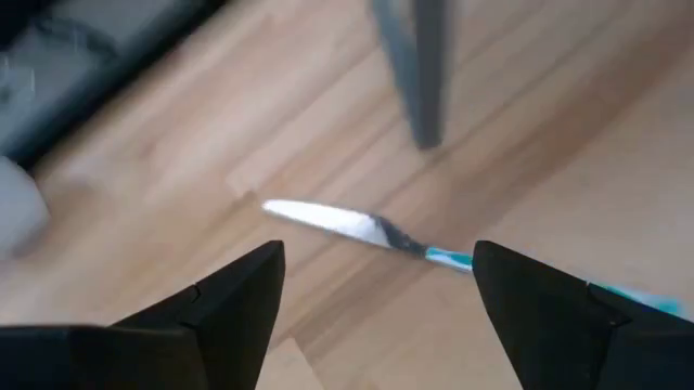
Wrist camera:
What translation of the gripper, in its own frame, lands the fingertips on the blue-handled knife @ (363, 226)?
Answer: left by 0.2 cm / down by 3.6 cm / forward by 10.3 cm
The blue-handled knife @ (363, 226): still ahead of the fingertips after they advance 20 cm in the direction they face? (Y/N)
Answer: N
